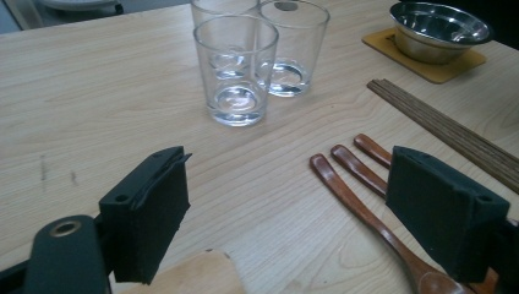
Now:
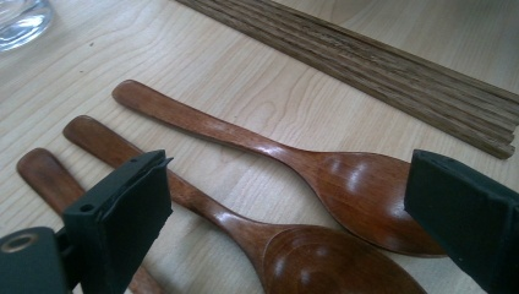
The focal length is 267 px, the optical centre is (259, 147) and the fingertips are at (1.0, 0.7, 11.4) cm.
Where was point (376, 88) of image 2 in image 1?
out of view
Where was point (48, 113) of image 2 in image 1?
[314, 136]
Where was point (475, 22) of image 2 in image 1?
out of view
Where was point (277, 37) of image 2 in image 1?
[449, 137]
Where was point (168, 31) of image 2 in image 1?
[376, 112]
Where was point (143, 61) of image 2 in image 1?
[364, 125]
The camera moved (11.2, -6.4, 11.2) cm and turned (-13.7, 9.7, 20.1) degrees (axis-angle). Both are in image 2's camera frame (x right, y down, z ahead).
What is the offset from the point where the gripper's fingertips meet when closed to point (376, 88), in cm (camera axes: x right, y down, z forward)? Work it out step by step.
Match in image 1: out of view, so can't triangulate
Estimated depth ≈ 15.4 cm
Right of the camera = (x - centre x) · depth / focal length = (376 - 259) · 15.4 / 267 = 6.7 cm
Down from the camera = (y - centre y) · depth / focal length = (88 - 147) · 15.4 / 267 = -3.4 cm
From the fingertips = (right, down, depth) - fingertips = (6.7, -3.4, 15.4) - (1.0, 0.7, 11.4) = (5.7, -4.1, 4.0) cm
Between the fingers? no
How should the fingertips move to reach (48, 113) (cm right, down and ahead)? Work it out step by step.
Match in image 1: (314, 136)
Lens distortion: small
With the camera's turn undone = (314, 136) rotated by (13.7, -9.7, -20.1) degrees = (252, 61)
Shift in x = 252 - 48 = 204 px
Pixels from centre = 252 - 259 = -7 px
Depth = (focal length · move right - pixels from centre · move ahead) / shift = (267 · 11.2 - (-7) · 11.2) / 204 = (2990.4 - (-78.4)) / 204 = 3068.8 / 204 = 15.0 cm
Right of the camera = (x - centre x) · depth / focal length = (48 - 259) · 15.0 / 267 = -11.9 cm
Down from the camera = (y - centre y) · depth / focal length = (113 - 147) · 15.0 / 267 = -1.9 cm
From the fingertips = (right, down, depth) - fingertips = (-11.9, -1.9, 15.0) - (1.0, 0.7, 11.4) = (-12.9, -2.6, 3.6) cm
Between the fingers? no
